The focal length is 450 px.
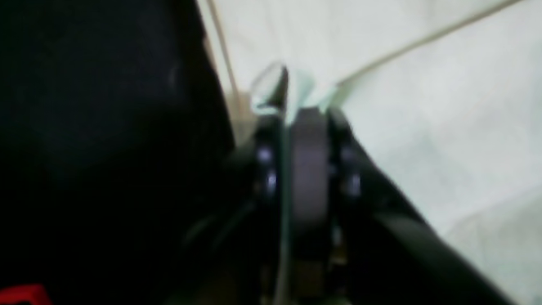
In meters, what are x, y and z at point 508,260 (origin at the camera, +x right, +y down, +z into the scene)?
(0.081, 0.037, 0.146)

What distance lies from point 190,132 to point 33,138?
0.245ft

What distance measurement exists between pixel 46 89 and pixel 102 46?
35 mm

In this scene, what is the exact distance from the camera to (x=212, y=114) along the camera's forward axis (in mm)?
163

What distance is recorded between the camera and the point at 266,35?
143mm

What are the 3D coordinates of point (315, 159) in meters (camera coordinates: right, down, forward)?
(0.010, 0.002, 0.094)

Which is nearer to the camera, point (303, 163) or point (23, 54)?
point (303, 163)

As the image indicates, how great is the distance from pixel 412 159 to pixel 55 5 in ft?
0.45

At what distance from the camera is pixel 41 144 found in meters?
0.19

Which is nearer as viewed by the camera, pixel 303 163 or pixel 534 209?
pixel 303 163

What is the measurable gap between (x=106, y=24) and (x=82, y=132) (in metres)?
0.05

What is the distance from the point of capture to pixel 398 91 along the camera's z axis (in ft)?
0.44

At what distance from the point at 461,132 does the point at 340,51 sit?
46mm

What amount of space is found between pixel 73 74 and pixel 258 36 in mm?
79

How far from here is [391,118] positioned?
136mm

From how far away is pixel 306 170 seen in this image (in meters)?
0.09

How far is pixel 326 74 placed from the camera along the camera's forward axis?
14.1 cm

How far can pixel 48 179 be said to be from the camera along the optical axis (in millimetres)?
201

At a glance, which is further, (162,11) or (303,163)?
(162,11)

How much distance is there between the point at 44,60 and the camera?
17.8 cm

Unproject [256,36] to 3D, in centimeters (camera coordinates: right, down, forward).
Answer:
(-0.4, -3.7, 14.4)
